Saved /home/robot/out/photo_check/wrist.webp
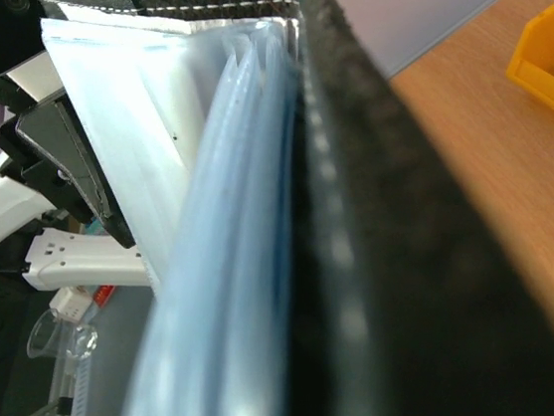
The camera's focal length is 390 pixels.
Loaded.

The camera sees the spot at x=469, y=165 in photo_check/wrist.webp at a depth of 48.2 cm.
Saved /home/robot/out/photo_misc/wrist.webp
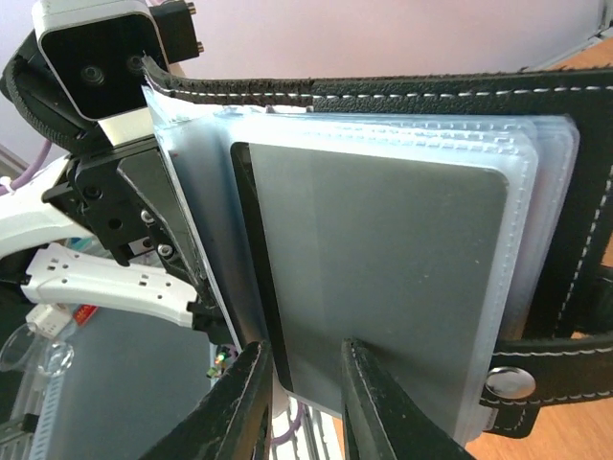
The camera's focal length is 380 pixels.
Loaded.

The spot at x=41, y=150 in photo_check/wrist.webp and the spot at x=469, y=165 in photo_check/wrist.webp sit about 46.9 cm from each other.
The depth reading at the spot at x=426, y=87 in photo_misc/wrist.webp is 6.2 cm.
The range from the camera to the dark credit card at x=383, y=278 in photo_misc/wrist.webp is 8.2 cm.
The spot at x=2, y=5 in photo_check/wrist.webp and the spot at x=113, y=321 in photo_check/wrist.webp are 74.1 cm apart.
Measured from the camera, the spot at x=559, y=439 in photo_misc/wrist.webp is 36.1 cm away.
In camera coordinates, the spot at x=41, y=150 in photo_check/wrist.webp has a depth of 16.1 cm.
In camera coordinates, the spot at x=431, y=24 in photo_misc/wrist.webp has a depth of 61.7 cm.
